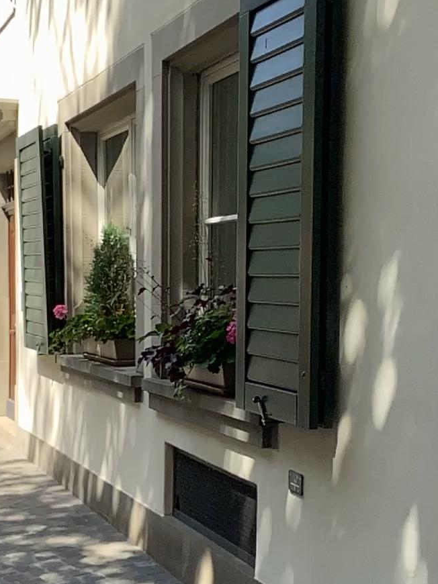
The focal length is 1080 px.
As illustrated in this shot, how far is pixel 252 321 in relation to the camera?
3.84 meters

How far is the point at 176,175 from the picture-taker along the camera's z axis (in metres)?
4.99

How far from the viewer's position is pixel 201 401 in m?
4.53

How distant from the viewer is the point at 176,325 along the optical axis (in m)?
4.71

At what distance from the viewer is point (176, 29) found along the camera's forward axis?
488 cm

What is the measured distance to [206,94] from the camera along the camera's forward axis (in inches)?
186

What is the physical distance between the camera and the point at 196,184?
15.8ft
